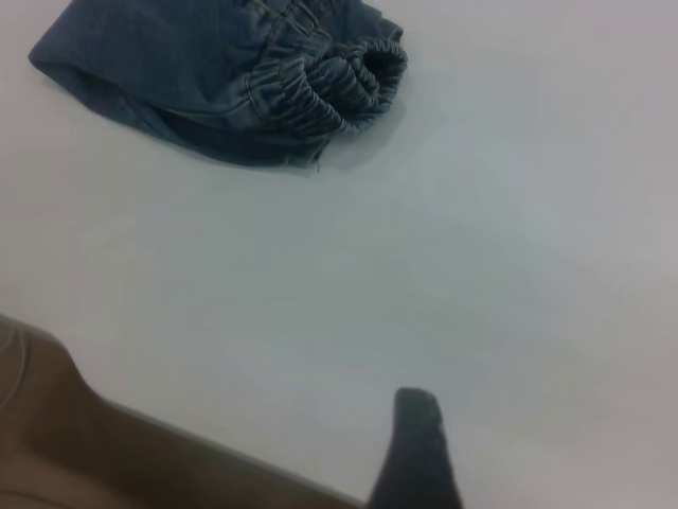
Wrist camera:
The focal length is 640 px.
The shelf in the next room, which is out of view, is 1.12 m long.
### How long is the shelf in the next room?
The shelf in the next room is 1.12 m long.

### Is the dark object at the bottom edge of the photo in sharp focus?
No, the dark object at the bottom edge looks blurry.

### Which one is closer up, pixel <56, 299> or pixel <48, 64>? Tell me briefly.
Pixel <56, 299>, it seems.

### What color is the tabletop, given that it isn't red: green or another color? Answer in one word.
White

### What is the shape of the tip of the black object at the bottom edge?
Rounded and blunt

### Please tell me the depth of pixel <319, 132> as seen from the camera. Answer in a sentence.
The camera is 0.470m from pixel <319, 132>.

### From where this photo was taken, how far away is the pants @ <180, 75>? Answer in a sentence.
It's roughly 0.476m from the lens.

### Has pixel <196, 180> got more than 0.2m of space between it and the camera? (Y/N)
Y

